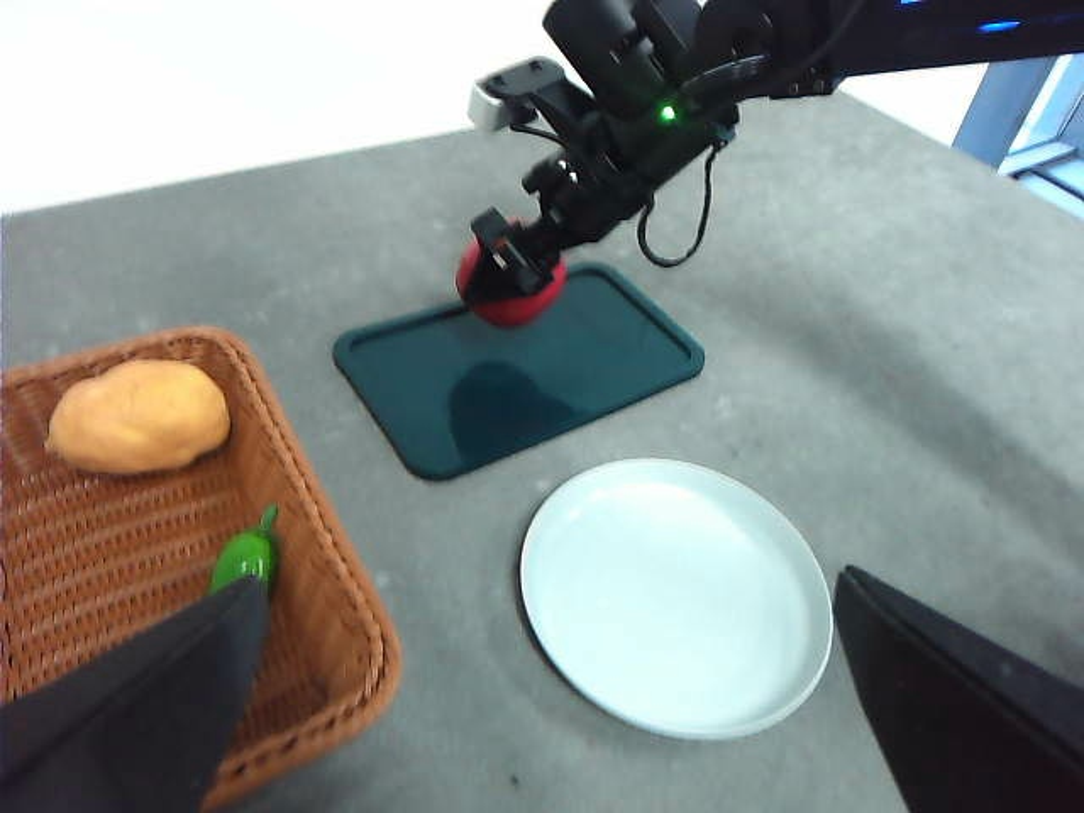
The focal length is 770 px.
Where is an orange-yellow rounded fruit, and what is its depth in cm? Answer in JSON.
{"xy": [136, 417], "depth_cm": 43.5}
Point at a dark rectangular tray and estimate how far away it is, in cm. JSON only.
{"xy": [515, 363], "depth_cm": 60.6}
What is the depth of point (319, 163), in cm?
79.4
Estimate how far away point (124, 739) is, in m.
0.088
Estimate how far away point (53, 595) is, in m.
0.413
